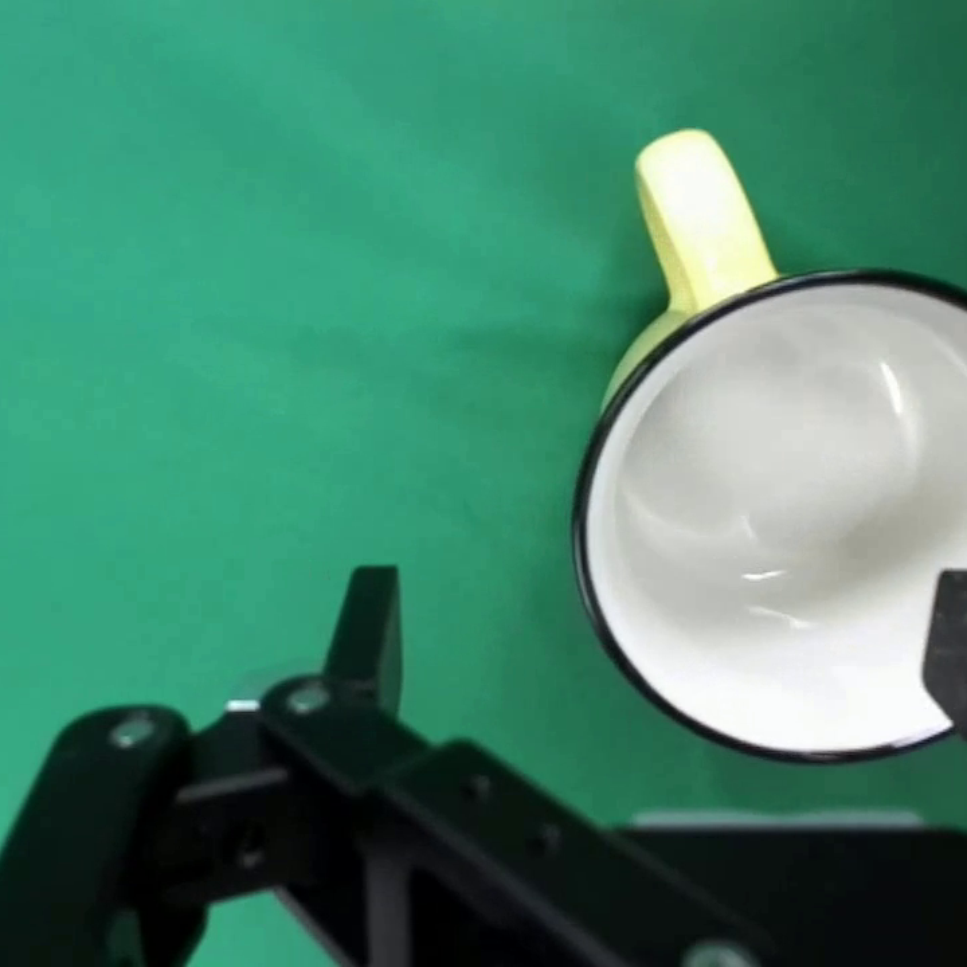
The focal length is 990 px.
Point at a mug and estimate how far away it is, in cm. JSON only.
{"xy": [841, 445], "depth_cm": 24.0}
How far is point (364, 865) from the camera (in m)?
0.10
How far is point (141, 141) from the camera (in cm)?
25.4
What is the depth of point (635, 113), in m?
0.24
